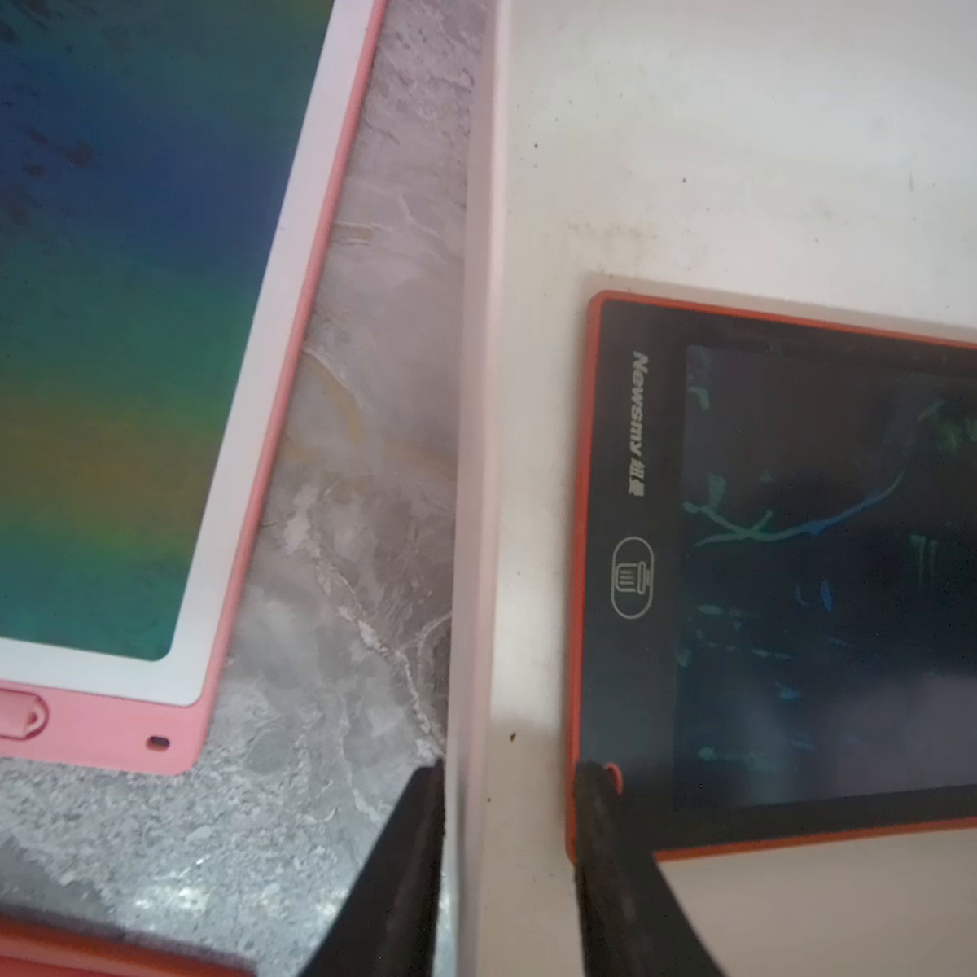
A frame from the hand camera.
Along the approach axis only, how far from the fingertips to the pink-framed tablet located at x=41, y=194 in centimetres?
7.6 cm.
Along the approach axis only, how far from the fingertips to the writing tablet located at x=871, y=517 in centimetres?
8.2 cm.
Give me the in-plane correction for aiming the gripper at the writing tablet located at x=871, y=517. Measure in centimetres.
Right by 11.0 cm; up by 0.3 cm.
For alignment with the pink-framed tablet located at x=41, y=194, is a left correction of the hand required? Reply YES or NO.
YES.
